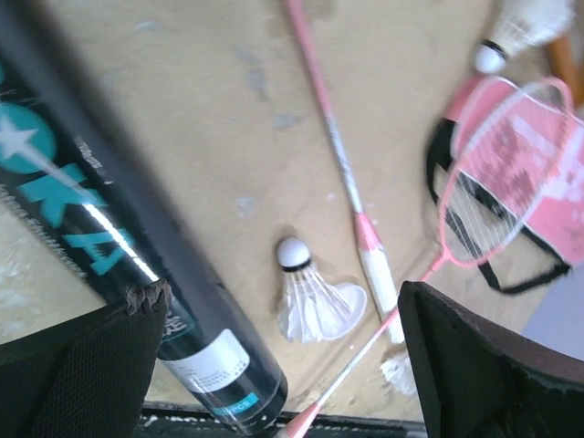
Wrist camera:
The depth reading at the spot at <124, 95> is 22.8 centimeters.
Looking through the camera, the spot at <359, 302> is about 42.4 centimeters away.
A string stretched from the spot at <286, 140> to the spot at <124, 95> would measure 11.5 centimeters.
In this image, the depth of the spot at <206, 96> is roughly 25.3 centimeters.
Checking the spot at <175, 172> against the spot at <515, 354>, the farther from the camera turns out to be the spot at <175, 172>.
